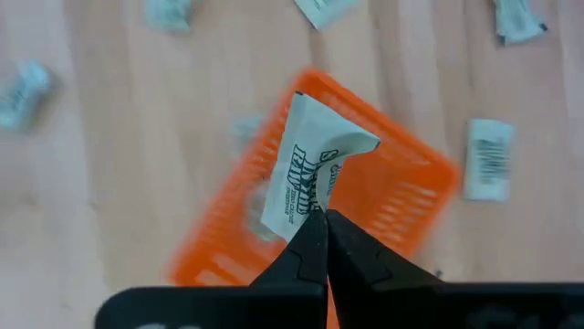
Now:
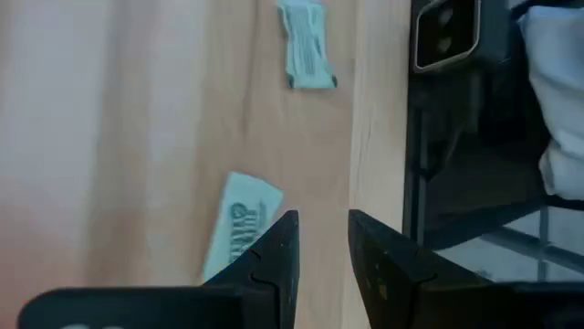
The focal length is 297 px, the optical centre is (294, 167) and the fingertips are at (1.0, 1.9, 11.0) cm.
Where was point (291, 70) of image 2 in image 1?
[502, 32]
